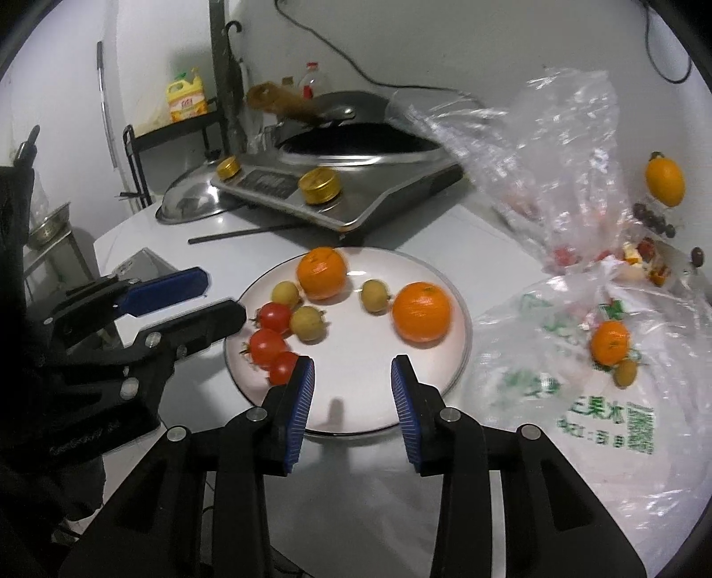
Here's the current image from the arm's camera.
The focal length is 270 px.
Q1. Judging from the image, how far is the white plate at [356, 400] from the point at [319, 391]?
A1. Measured point to point, the white plate at [356, 400] and the point at [319, 391] are 26 mm apart.

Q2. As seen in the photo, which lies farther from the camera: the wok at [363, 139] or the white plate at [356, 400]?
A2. Seen from the camera, of the wok at [363, 139] and the white plate at [356, 400] the further one is the wok.

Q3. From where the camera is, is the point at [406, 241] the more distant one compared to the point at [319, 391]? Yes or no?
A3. Yes

